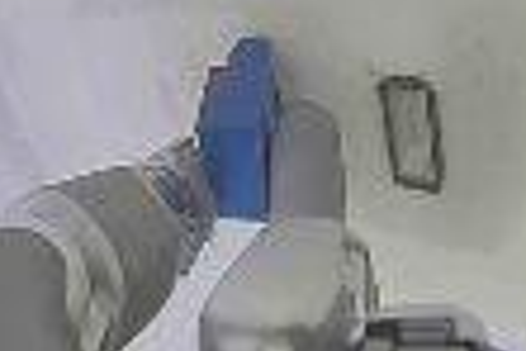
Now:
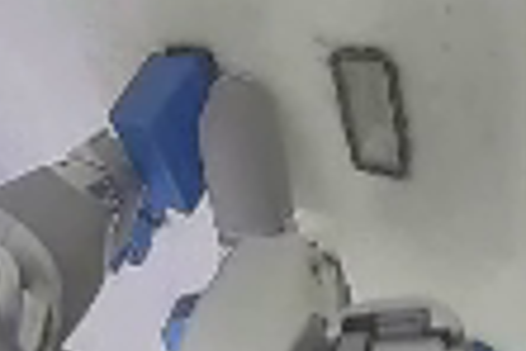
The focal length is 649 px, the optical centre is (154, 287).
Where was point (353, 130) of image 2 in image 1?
[394, 150]
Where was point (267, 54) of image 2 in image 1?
[325, 80]
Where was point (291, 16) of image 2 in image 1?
[346, 48]
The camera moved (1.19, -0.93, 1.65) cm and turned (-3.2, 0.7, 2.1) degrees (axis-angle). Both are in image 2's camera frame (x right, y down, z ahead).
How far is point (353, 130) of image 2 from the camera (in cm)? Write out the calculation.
Match in image 1: (394, 150)
Lens distortion: too large to triangulate
Depth by eye ≈ 11.1 cm
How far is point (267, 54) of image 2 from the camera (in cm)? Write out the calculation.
Match in image 1: (325, 80)
Lens distortion: too large to triangulate
Depth by eye ≈ 11.1 cm
